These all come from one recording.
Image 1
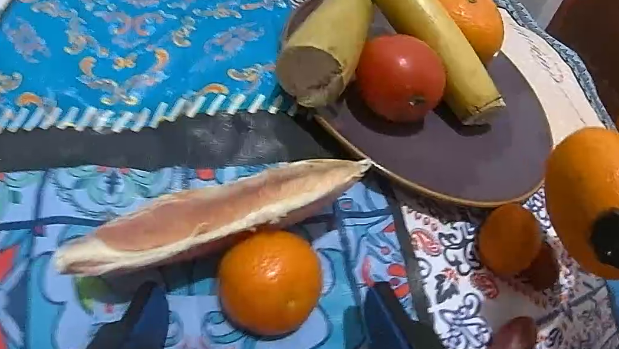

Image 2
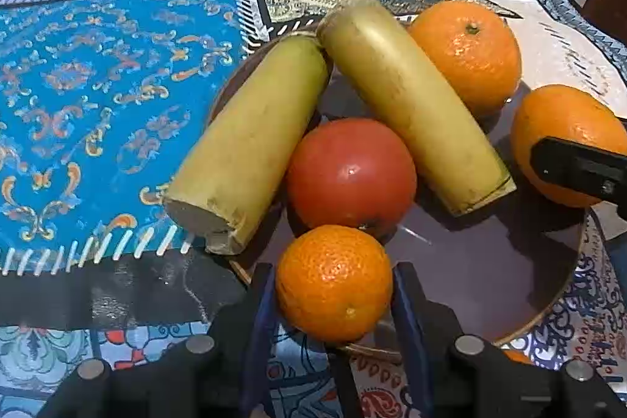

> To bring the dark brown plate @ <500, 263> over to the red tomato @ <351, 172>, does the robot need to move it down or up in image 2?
Up.
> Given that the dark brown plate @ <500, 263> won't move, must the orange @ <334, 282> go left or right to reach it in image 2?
Right.
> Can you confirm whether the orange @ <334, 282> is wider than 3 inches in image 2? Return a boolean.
False
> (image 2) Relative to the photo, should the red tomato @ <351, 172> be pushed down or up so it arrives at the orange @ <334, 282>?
Down.
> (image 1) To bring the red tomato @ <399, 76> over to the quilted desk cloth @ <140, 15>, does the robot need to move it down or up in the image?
Up.
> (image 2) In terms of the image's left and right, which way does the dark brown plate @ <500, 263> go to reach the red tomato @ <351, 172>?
Left.
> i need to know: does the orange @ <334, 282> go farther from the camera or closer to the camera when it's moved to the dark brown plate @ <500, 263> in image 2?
Farther.
